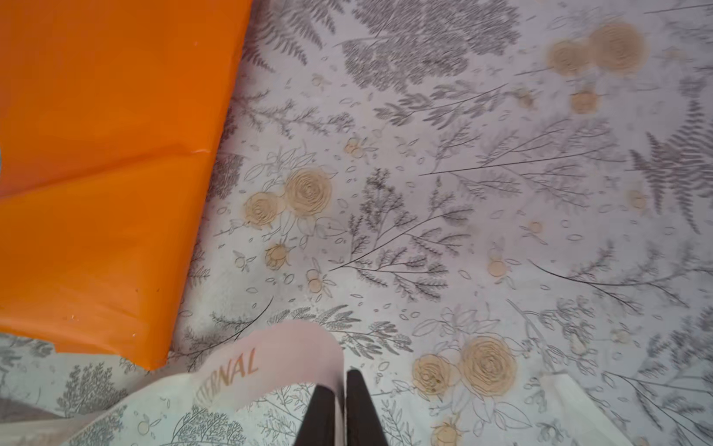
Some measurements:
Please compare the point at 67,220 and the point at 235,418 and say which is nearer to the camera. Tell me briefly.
Closer: the point at 67,220
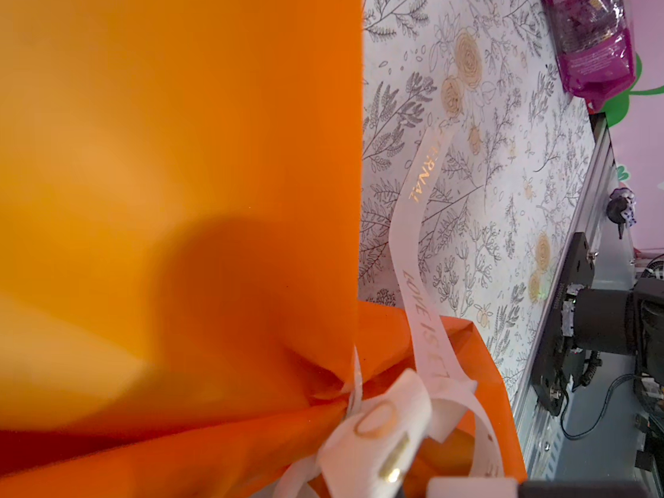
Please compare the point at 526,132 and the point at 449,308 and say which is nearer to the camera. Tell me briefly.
Closer: the point at 449,308
